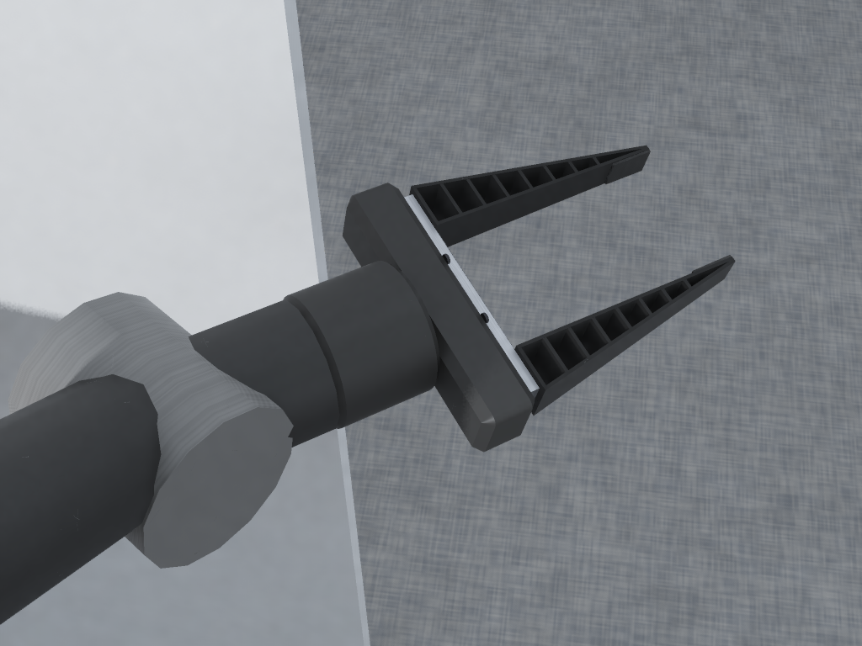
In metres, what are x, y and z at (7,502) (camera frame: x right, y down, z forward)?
(-0.132, 0.056, 0.401)

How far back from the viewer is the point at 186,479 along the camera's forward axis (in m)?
0.481

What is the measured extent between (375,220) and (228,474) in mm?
138

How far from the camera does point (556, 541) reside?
1.546 metres

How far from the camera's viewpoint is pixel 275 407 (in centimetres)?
50.4

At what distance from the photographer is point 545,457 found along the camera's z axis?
161.8 cm

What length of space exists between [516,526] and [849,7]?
113.9 cm

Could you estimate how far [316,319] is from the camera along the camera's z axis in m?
0.526

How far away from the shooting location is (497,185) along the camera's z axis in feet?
1.981

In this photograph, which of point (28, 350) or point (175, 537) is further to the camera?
point (28, 350)

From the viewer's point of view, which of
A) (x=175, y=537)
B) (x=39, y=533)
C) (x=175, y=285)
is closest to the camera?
(x=39, y=533)

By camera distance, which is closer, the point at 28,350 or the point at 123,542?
the point at 28,350

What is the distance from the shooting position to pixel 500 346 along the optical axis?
555 millimetres

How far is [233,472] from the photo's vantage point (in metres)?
0.505

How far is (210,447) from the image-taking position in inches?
18.95

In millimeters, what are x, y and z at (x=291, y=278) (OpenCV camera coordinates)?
(-80, -25, 741)

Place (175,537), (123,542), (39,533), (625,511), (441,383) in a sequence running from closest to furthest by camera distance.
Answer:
(39,533)
(175,537)
(441,383)
(123,542)
(625,511)

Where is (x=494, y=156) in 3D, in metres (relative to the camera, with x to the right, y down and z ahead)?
(0.096, -0.251, 1.941)

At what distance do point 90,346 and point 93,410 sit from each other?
4.9 cm

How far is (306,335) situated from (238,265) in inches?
8.97

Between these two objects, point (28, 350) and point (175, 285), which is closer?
point (175, 285)

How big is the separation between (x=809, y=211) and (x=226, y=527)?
150.4cm

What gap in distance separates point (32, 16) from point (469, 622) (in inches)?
40.51
